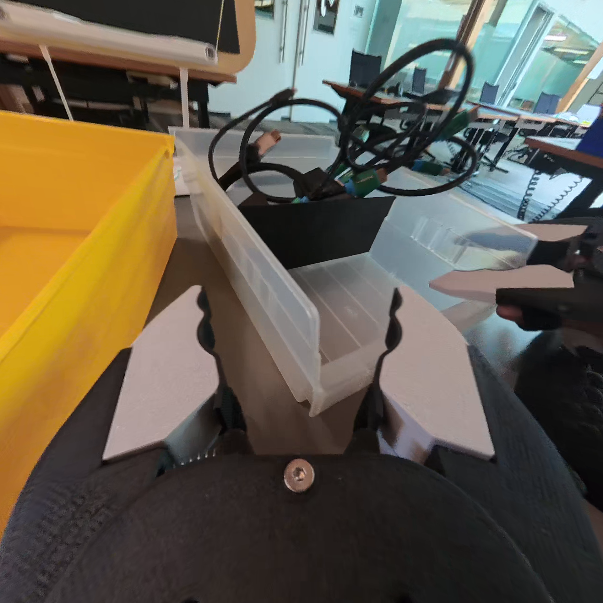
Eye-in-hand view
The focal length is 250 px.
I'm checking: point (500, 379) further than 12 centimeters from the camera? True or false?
False

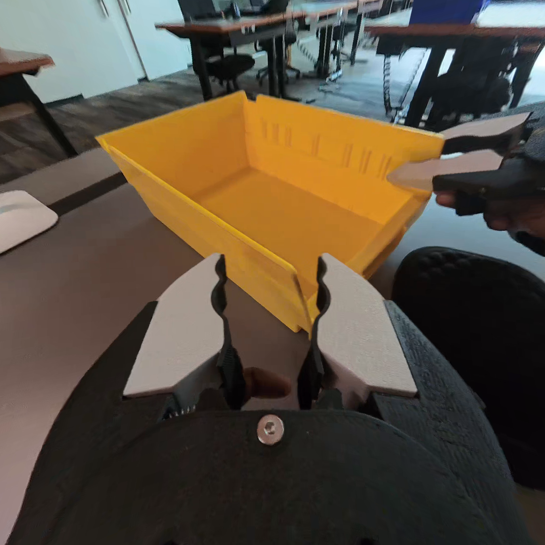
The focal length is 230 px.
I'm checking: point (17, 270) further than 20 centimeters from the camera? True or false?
True

